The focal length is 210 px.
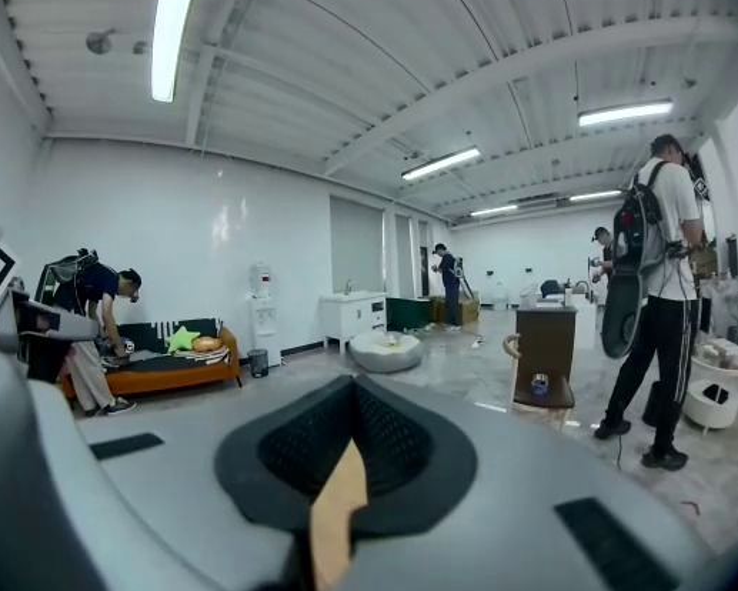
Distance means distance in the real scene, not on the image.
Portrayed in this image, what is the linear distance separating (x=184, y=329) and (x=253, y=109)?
2.408 metres

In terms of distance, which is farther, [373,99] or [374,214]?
[374,214]

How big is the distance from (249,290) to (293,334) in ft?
2.884

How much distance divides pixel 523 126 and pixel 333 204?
3.058 m

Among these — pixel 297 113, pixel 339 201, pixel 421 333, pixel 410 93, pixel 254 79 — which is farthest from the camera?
pixel 421 333

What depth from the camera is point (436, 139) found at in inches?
93.28

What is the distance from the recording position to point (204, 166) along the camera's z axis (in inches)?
74.30

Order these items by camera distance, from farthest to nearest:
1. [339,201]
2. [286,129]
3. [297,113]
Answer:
[339,201] → [286,129] → [297,113]

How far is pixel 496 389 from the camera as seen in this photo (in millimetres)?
1789

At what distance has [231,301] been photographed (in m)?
2.314

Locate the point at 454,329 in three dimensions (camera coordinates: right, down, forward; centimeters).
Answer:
(164.6, 66.4, 403.1)

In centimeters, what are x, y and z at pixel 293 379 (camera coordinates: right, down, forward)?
(-79.6, 90.7, 218.0)

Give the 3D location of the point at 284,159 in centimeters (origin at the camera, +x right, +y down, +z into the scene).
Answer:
(-115.0, -185.1, 245.8)

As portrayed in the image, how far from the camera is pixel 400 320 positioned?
391.2 cm

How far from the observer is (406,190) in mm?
4042

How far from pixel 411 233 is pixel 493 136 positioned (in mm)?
3050

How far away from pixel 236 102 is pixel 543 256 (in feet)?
21.519

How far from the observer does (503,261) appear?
524.0 cm

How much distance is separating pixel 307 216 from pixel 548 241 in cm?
556.4

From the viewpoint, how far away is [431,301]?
15.184 feet

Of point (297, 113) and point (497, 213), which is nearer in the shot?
point (297, 113)

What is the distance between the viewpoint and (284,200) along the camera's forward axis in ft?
8.884
